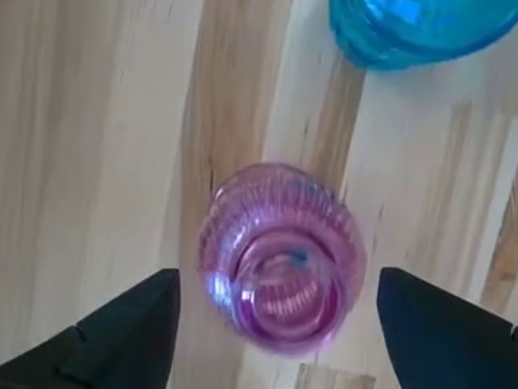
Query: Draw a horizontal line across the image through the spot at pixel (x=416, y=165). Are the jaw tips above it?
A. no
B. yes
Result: A.
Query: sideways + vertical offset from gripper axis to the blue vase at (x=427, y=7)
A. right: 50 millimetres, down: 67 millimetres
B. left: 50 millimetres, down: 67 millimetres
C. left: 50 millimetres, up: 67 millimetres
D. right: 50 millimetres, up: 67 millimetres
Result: D.
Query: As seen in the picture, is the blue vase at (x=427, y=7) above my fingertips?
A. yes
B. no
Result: A.
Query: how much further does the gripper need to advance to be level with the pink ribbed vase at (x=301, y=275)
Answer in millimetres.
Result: 22 millimetres.
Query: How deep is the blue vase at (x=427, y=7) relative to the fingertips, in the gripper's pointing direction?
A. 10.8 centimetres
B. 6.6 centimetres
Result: B.
